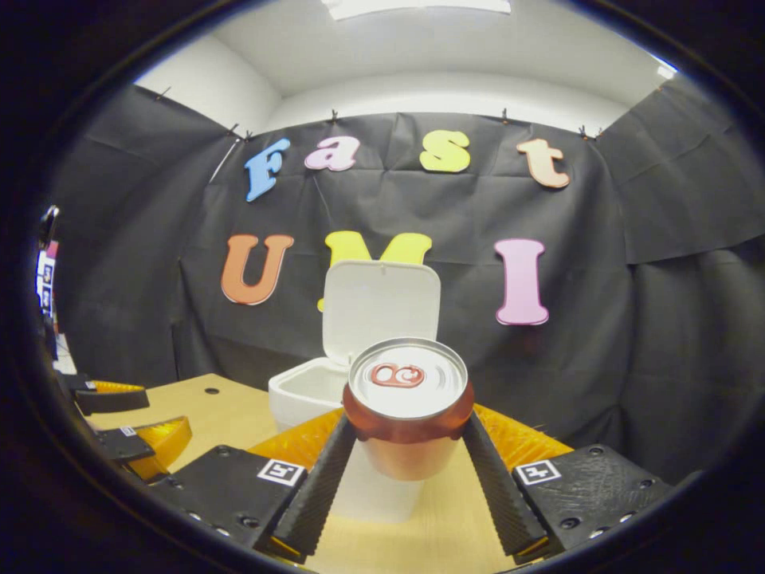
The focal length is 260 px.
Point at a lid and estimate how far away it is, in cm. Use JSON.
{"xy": [382, 293], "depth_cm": 40.3}
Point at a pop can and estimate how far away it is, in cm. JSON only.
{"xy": [406, 395], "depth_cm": 10.3}
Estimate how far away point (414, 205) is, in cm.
80.8
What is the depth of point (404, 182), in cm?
82.2
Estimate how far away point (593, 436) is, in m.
0.636
